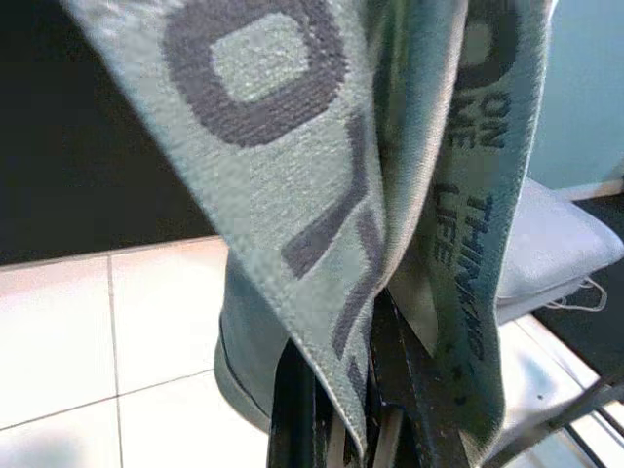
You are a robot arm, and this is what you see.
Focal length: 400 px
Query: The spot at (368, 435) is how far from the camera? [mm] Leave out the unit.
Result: 69
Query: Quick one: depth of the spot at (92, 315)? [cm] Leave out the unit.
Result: 93.1
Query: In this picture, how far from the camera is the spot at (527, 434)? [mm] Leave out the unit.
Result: 841
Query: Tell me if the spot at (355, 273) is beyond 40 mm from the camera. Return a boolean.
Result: true
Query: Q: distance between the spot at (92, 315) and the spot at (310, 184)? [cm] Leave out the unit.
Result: 103.1
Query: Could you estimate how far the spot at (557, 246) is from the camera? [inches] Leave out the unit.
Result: 33.5
